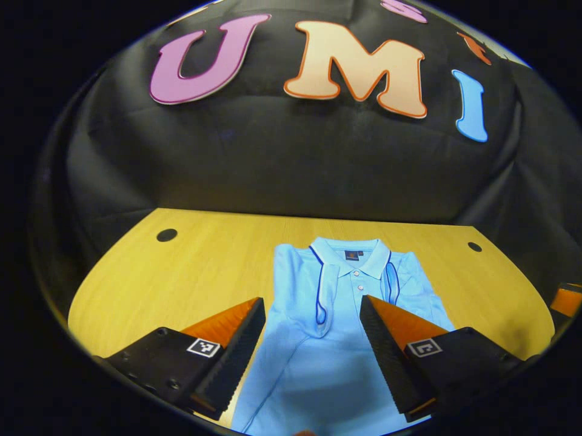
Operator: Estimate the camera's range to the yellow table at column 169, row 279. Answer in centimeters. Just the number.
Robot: 26.5
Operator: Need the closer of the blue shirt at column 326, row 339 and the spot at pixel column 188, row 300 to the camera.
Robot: blue shirt at column 326, row 339
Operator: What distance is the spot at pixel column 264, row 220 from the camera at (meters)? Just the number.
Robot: 0.460
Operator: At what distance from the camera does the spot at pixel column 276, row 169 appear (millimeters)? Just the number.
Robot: 411
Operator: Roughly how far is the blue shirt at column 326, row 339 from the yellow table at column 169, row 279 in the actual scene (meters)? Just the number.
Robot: 0.263
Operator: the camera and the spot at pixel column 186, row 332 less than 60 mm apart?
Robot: Nope.
